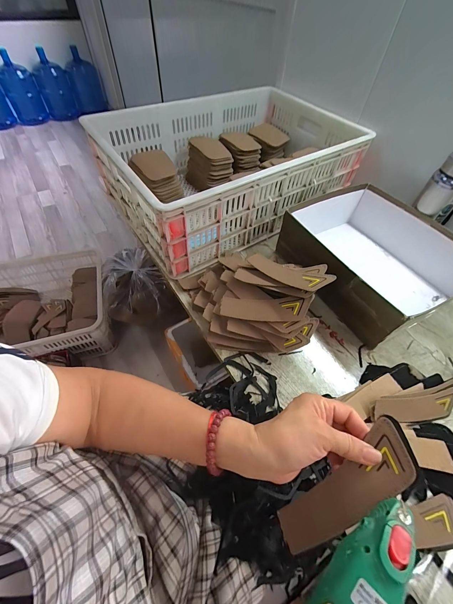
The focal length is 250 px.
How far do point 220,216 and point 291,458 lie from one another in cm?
42.7

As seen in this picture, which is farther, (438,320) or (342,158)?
(342,158)

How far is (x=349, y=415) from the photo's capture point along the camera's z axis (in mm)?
257

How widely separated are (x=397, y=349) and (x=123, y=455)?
0.50 metres

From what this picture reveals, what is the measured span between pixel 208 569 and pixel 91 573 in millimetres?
213

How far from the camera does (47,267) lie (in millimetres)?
1174

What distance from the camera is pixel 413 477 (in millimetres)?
211

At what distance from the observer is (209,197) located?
44.7 centimetres

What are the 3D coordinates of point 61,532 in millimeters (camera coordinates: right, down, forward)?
(-97, 136, 148)

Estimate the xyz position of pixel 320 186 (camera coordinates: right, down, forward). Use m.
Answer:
(0.248, -0.304, 0.659)

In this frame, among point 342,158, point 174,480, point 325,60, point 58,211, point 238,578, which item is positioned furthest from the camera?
point 58,211

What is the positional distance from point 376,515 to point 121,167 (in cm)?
61.4

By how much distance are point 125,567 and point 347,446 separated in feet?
0.67

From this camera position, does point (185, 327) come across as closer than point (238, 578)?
No

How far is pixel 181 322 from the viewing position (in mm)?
927

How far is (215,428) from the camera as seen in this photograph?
0.25 metres

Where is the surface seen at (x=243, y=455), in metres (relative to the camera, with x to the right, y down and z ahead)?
(0.015, 0.143, 0.234)

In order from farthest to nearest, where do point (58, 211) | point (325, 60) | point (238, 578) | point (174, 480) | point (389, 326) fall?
point (58, 211)
point (325, 60)
point (389, 326)
point (174, 480)
point (238, 578)

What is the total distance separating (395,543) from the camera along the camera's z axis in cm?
18.0

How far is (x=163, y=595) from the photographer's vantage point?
0.799ft

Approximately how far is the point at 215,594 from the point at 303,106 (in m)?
1.07

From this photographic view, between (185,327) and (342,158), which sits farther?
(185,327)

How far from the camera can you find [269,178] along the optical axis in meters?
0.51
